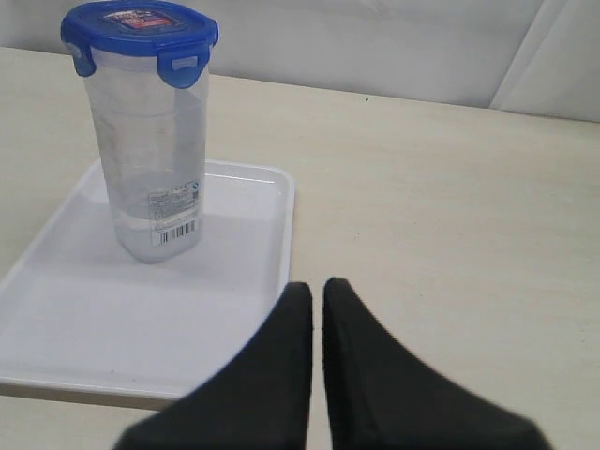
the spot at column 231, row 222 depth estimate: 0.440 m.
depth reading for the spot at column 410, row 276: 0.416 m.
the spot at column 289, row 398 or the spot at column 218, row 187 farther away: The spot at column 218, row 187.
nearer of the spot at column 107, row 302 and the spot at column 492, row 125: The spot at column 107, row 302.
